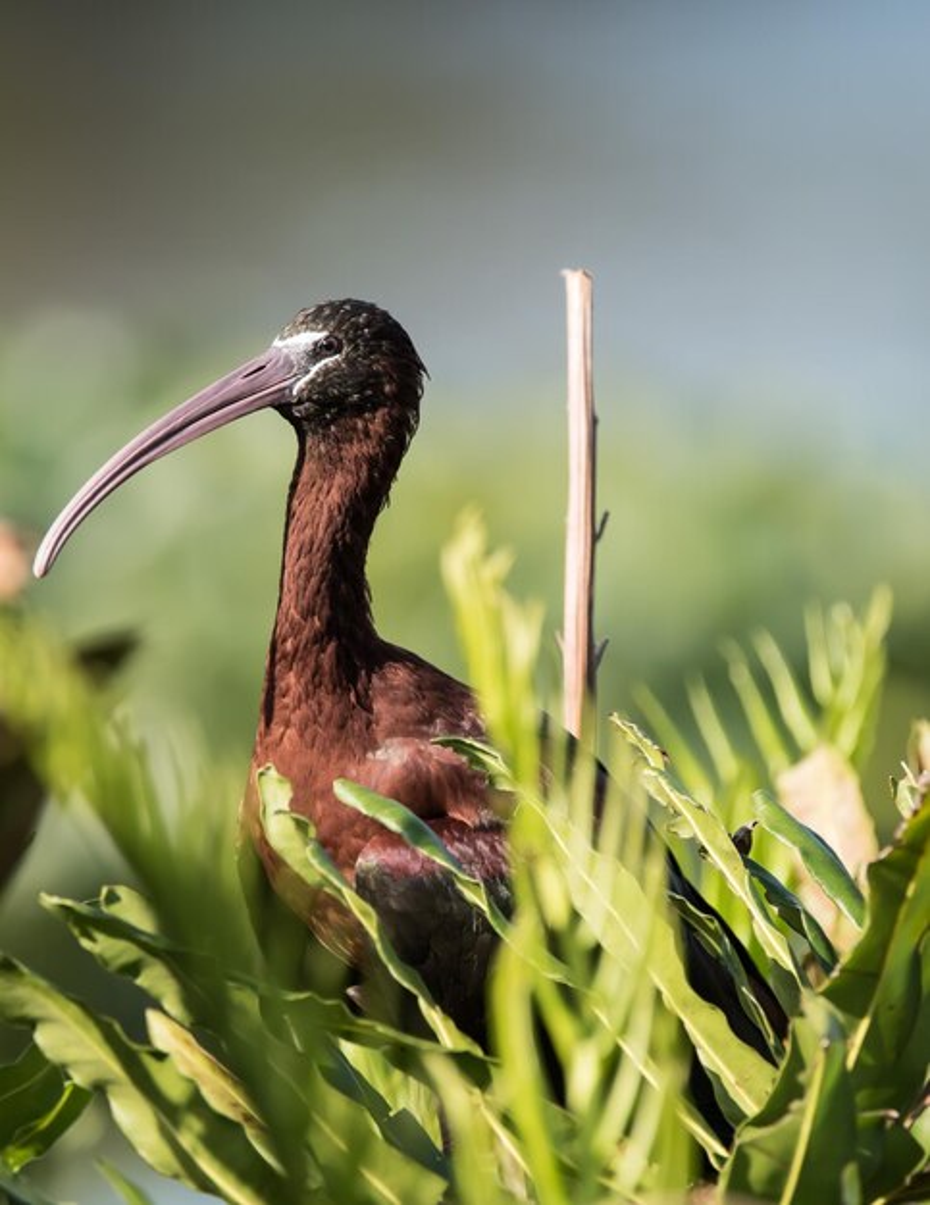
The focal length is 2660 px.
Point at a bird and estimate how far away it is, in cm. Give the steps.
Position in the image: (359, 668)
Edges: (249, 362), (717, 1125)
Span in the image = √((717 - 249)² + (1125 - 362)²) = 895 px
True span ≈ 32.0 cm
Depth = focal length · true span / span in the image = 2660 · 32.0 / 895 = 95.1 cm
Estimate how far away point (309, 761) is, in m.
0.936
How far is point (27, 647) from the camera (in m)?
0.473
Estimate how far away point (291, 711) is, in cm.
94.0
